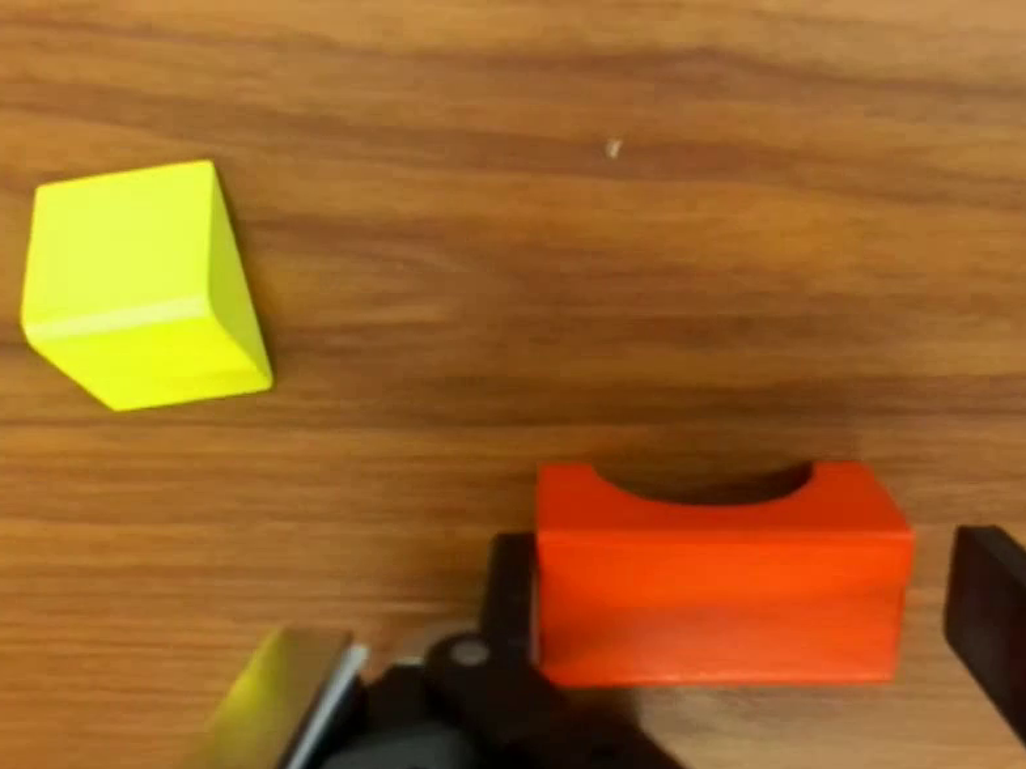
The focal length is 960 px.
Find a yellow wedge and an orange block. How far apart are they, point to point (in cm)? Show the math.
Yellow wedge: pixel (126, 280), depth ~ 14.6 cm
Orange block: pixel (721, 608), depth ~ 15.4 cm
Offset across the image ~ 10.5 cm
Depth offset = 15.4 - 14.6 = 0.8 cm
Straight-line distance = sqrt(offset across the image**2 + depth offset**2) = sqrt(10.5**2 + 0.8**2) = 10.5 cm
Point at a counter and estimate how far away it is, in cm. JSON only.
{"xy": [932, 262], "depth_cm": 16.1}
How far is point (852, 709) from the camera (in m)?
0.196
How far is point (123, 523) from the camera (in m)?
0.178
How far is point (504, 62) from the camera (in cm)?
14.9
